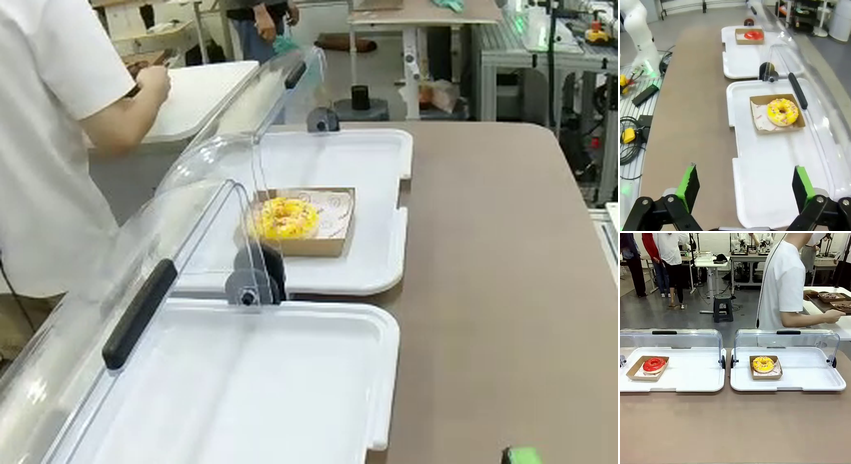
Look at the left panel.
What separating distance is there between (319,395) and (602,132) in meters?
2.515

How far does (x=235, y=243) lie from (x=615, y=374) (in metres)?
0.396

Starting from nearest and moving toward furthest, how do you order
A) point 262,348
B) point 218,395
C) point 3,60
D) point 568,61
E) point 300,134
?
1. point 218,395
2. point 262,348
3. point 3,60
4. point 300,134
5. point 568,61

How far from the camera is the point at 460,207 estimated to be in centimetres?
81.0

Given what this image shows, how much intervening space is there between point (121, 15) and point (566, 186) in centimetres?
400.7

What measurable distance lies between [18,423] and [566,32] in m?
2.600

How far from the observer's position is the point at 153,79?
3.038 feet

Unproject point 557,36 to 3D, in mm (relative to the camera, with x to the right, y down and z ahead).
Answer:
(1037, -833, 2262)

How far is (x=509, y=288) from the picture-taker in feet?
2.123

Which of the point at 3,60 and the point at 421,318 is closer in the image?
the point at 421,318

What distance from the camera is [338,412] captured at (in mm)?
508

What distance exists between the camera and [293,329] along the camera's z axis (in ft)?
1.975

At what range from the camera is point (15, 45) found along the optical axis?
0.765 metres

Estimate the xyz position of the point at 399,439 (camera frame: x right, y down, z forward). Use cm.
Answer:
(7.9, 17.6, 48.2)

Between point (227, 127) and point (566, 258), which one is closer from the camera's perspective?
point (227, 127)

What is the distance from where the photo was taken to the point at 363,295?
0.628 meters

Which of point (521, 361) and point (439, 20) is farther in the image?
point (439, 20)

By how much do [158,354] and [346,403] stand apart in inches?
8.13

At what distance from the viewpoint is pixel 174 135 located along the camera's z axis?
1.227 metres

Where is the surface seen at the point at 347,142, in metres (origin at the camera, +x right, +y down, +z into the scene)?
(0.066, -0.154, 1.015)

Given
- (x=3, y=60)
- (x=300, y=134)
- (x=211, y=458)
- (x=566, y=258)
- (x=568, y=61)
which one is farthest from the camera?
(x=568, y=61)

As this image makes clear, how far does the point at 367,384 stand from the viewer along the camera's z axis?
1.750 feet

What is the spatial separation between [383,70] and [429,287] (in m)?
3.399
